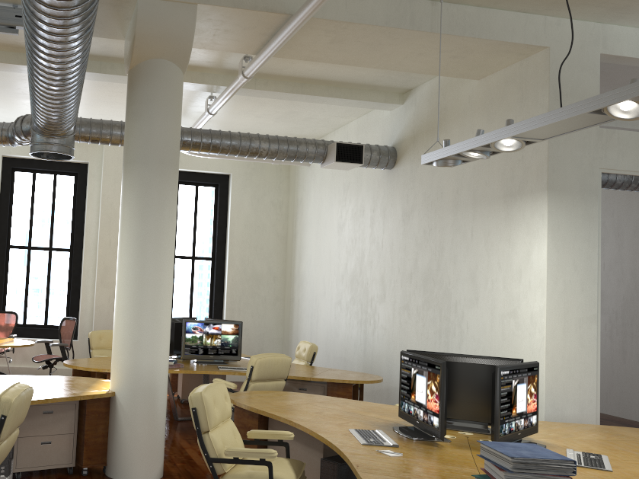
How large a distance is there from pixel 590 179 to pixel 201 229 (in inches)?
597

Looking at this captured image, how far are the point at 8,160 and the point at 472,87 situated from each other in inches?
315

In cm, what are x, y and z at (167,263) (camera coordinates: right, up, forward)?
(-133, -21, 586)

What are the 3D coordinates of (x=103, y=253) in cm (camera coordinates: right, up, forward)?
(-382, -26, 1169)

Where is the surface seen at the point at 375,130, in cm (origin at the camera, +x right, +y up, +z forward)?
(78, 157, 1022)

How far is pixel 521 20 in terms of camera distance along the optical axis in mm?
6981

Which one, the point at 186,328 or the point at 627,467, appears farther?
the point at 186,328

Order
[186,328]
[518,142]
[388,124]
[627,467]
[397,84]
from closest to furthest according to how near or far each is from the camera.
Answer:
[627,467] < [518,142] < [186,328] < [397,84] < [388,124]

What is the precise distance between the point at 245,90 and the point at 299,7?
2993 mm

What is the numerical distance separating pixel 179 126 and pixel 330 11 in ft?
5.51

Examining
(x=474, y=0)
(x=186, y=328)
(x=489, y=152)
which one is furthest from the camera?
(x=186, y=328)

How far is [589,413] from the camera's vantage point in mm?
6972

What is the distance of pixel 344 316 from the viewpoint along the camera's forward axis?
10741mm

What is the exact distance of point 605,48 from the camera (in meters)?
7.31

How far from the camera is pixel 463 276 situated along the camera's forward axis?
805cm

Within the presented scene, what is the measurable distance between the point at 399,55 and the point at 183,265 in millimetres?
14563

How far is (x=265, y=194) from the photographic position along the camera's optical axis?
13204 millimetres

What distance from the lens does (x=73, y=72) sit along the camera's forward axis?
5.16 m

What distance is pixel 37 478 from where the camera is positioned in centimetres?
533

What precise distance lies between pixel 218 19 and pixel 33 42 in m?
2.00

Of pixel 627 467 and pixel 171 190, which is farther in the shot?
pixel 171 190

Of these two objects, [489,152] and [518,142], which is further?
[489,152]

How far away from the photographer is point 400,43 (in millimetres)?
6875
